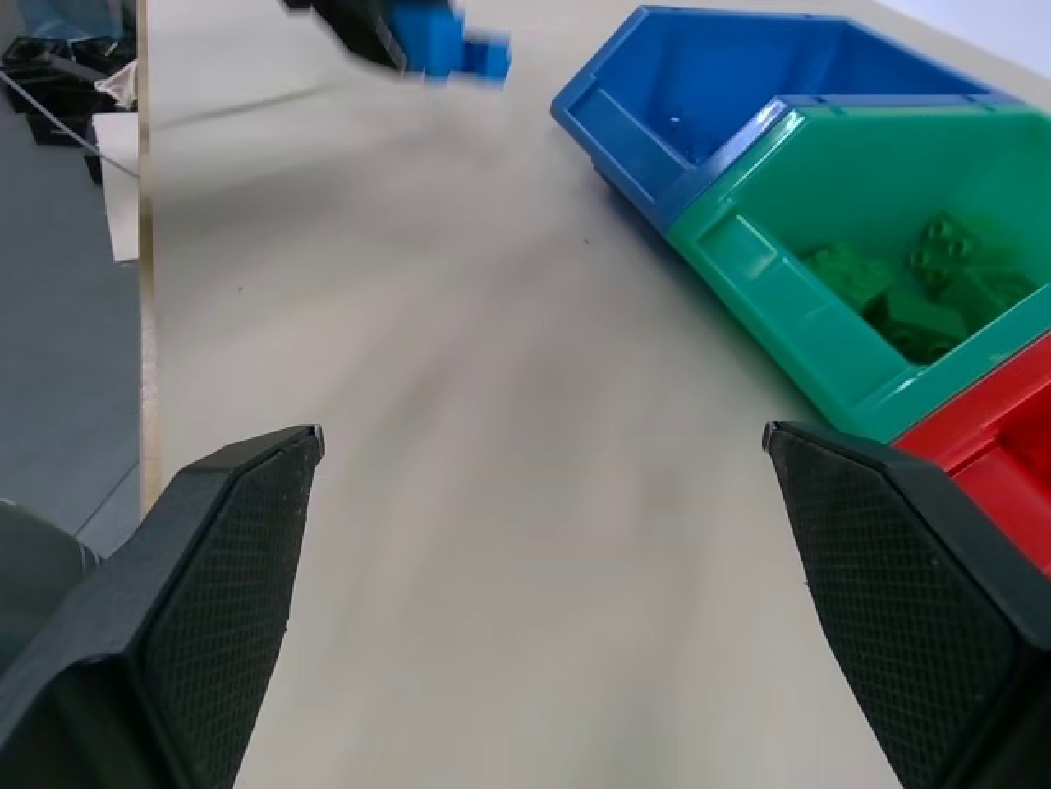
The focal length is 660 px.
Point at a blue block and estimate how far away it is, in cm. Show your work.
Pixel: (429, 32)
Edges: (397, 38), (508, 49)
Size in pixels = sqrt((508 - 397)^2 + (49 - 38)^2) = 112 px
Actual size: about 4.3 cm
Depth = focal length * actual size / size in pixels = 660 * 4.3 / 112 = 25.3 cm
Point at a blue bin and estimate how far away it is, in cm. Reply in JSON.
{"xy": [687, 86], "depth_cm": 34.5}
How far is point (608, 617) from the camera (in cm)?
17.2
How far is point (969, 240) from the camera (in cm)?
29.1
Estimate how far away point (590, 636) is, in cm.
16.8
